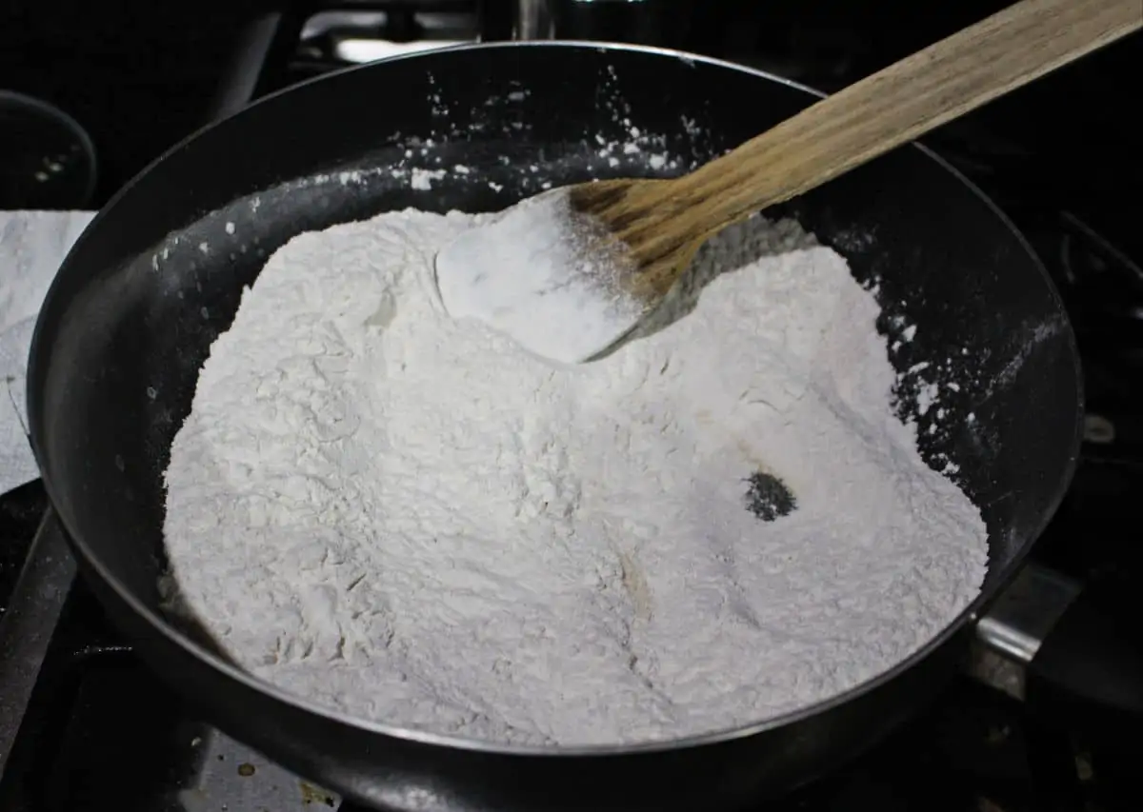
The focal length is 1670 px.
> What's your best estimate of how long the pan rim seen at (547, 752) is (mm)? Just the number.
244
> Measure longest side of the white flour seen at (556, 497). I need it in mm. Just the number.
237
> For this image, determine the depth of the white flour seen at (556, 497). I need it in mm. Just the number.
492
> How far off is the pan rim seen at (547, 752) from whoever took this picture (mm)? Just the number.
378
